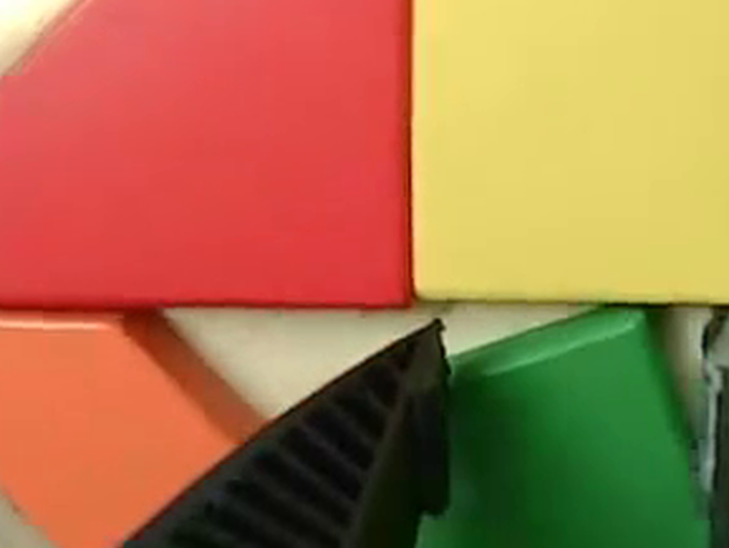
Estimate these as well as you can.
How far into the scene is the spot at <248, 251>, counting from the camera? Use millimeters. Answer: 126 mm
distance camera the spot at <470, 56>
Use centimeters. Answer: 11.7 cm
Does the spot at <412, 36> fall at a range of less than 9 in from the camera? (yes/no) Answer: yes
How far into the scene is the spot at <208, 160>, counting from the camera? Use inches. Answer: 4.9 in
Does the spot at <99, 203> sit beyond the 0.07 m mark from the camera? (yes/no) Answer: yes
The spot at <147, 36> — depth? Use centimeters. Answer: 12.3 cm
